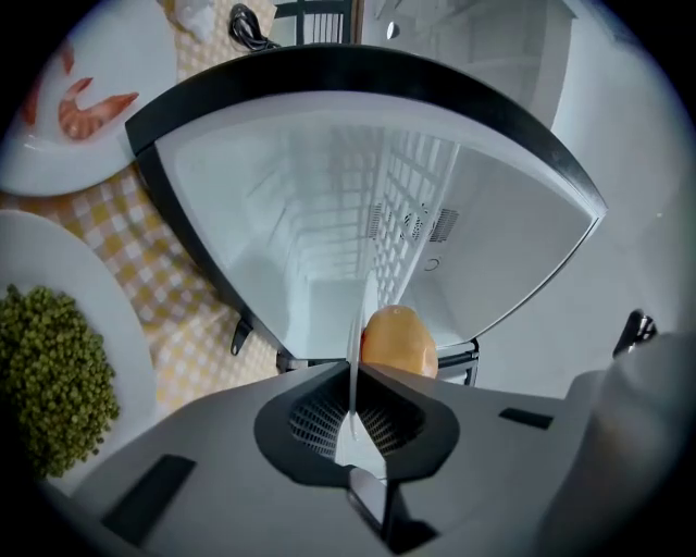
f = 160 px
I want to know how far pixel (332, 236) is from the camera.
Its depth is about 35 centimeters.
How distant is pixel (227, 229) from pixel (256, 309)?
It comes to 10 centimeters.
In this picture, how far from the camera is pixel (227, 229)?
12 centimeters.
Which lies at a shorter distance from the camera: pixel (256, 309) or pixel (337, 343)?
That's pixel (256, 309).
Which of these two is further from the camera: pixel (395, 283), pixel (338, 297)?
It would be pixel (338, 297).
depth of pixel (429, 265)
About 44 centimeters.
what's the real distance pixel (337, 343) to pixel (429, 265)
I get 33 centimeters.
